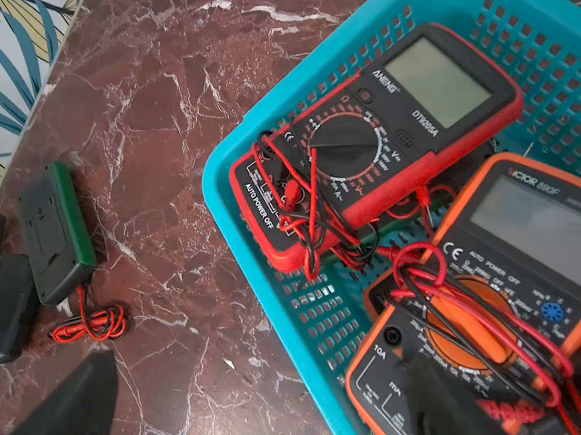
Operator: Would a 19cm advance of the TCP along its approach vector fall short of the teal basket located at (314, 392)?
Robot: No
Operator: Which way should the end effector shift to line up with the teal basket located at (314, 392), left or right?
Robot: Right
